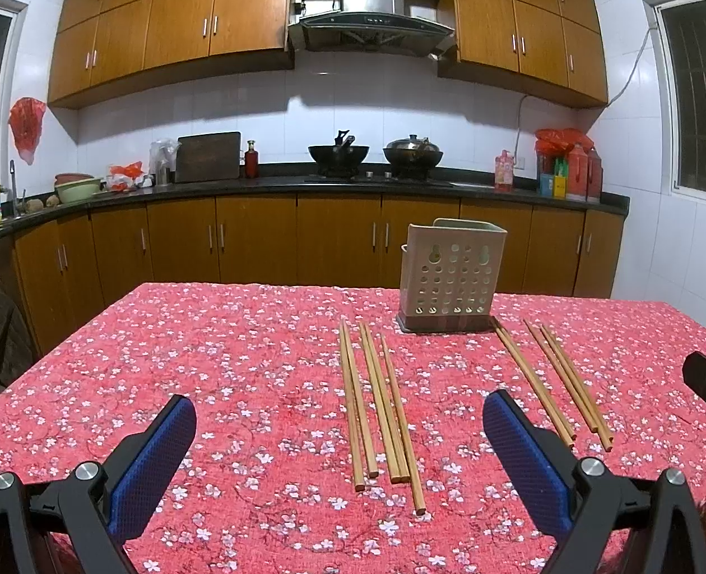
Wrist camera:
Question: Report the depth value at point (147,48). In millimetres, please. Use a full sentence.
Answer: The camera sees point (147,48) at a depth of 1326 millimetres.

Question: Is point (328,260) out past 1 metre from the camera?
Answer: yes

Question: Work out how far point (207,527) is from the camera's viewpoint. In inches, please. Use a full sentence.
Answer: From the lens, point (207,527) is about 6.6 inches away.

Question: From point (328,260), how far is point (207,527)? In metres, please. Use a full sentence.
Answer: Taking depth into account, point (328,260) and point (207,527) are 1.455 metres apart.

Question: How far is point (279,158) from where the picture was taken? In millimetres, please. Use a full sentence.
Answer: The camera sees point (279,158) at a depth of 1953 millimetres.

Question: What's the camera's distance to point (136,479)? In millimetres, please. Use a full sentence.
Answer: The distance from the camera to point (136,479) is 65 millimetres.

